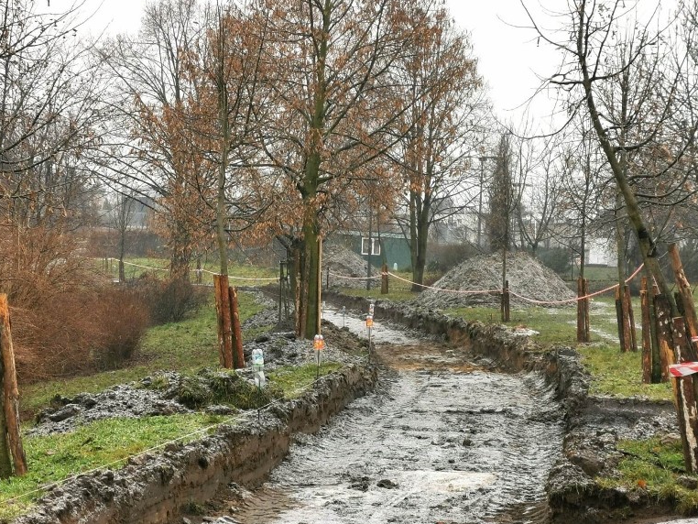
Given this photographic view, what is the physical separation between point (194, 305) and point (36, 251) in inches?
610

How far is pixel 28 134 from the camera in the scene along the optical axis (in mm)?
8169

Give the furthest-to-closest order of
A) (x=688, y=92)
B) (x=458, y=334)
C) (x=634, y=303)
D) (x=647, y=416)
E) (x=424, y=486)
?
(x=634, y=303)
(x=458, y=334)
(x=688, y=92)
(x=647, y=416)
(x=424, y=486)

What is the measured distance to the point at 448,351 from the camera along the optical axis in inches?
949

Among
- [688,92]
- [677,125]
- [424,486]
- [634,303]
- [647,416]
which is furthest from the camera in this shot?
[634,303]

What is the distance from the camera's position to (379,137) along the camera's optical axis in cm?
2101

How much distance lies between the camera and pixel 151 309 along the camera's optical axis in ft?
102

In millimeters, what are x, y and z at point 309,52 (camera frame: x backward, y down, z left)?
(-20218, -4632, 882)

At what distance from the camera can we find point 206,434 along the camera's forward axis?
32.9 feet

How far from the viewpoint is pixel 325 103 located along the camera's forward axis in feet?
69.0

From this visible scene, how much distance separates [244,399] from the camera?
1238 cm

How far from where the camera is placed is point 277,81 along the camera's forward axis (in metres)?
19.7

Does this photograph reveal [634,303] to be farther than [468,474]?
Yes

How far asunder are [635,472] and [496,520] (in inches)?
53.2

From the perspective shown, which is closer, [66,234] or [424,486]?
[424,486]

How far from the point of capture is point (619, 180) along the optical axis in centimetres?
967

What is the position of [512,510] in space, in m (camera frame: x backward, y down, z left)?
(-8.97, 2.44, -1.60)

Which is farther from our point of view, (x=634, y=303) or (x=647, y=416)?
(x=634, y=303)

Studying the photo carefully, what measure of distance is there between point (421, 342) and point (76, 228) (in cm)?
1137

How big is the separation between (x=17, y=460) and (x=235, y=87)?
36.3 ft

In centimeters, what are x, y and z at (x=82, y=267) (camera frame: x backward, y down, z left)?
(-2064, 11, 603)

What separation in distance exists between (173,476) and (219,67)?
8.85 metres

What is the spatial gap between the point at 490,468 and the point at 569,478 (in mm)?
2308
